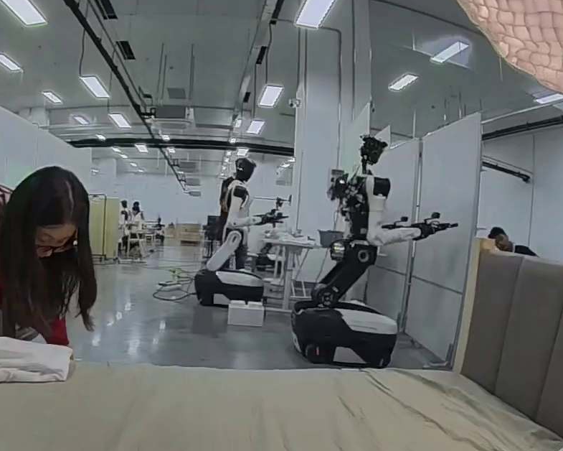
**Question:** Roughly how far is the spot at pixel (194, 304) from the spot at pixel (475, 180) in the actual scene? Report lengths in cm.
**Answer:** around 281.1 cm

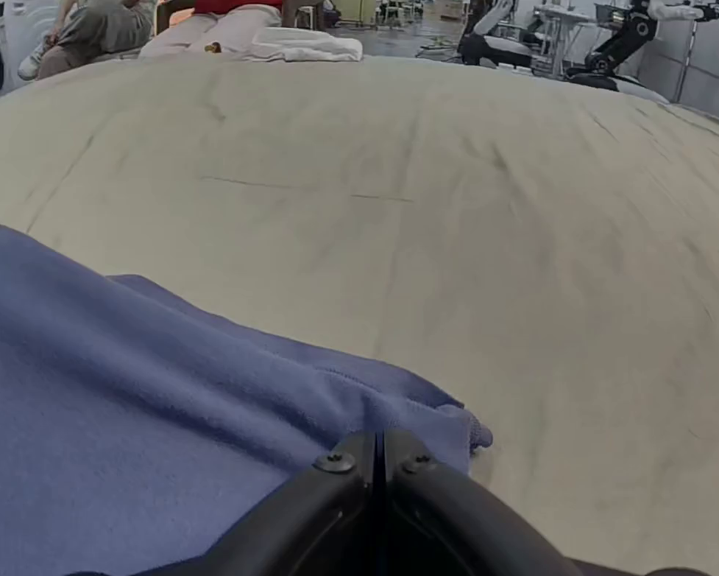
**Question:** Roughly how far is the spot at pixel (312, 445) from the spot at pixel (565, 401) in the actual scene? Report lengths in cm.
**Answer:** around 10.2 cm

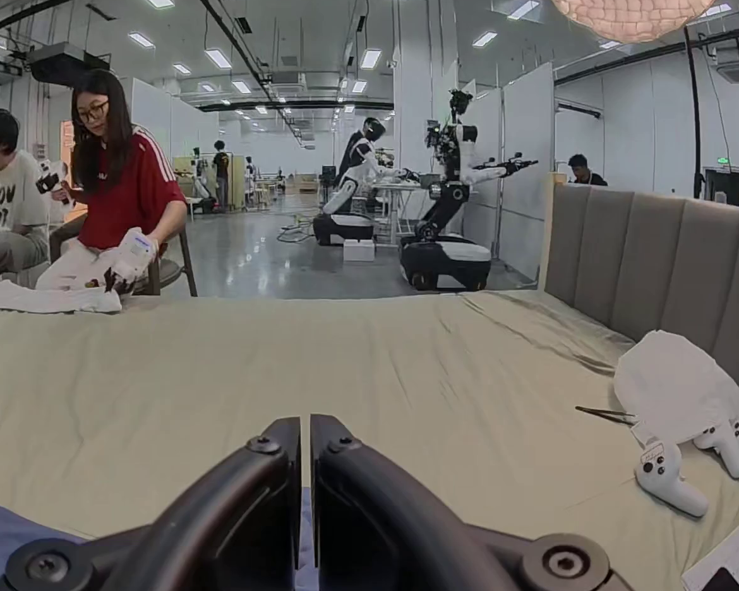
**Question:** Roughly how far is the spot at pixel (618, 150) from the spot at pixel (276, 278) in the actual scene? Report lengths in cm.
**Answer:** around 723.8 cm

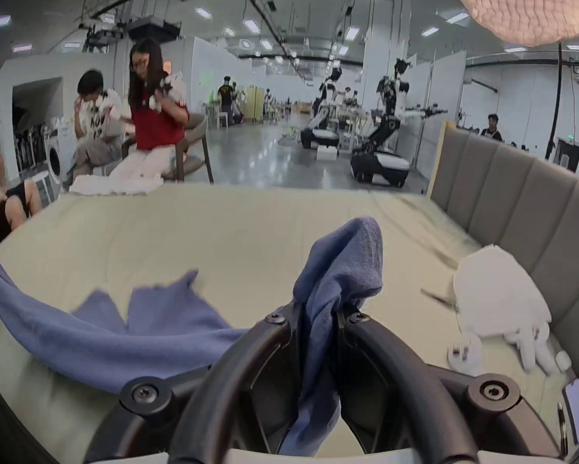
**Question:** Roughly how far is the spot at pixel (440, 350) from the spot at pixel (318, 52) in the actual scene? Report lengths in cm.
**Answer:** around 793.4 cm

